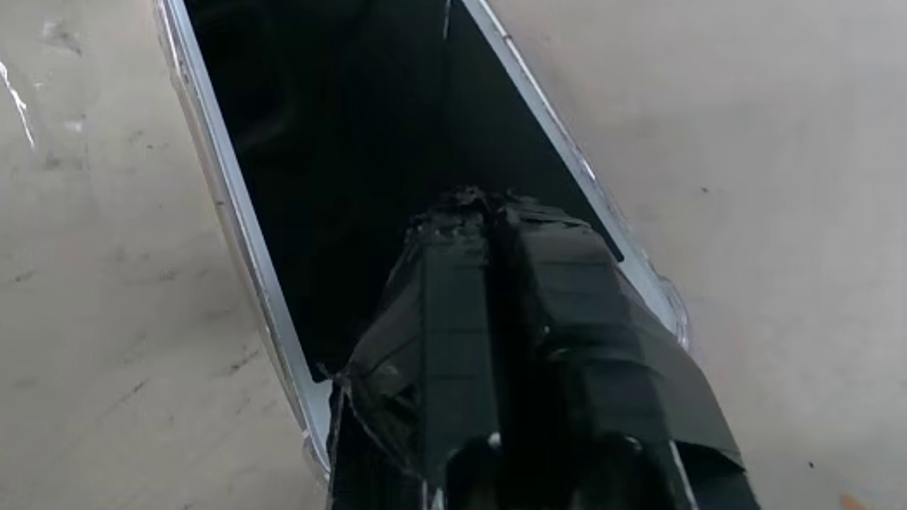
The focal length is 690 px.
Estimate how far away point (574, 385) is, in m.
0.059
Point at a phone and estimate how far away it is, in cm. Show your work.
Location: (313, 110)
Edges: (217, 205), (538, 88)
Span in the image = sqrt((538 - 217)^2 + (205 - 88)^2) = 342 px
Physical span: about 6.2 cm
Distance = focal length * physical span / span in the image = 690 * 6.2 / 342 = 12.5 cm
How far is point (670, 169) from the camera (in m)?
0.123
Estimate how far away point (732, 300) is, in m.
0.111
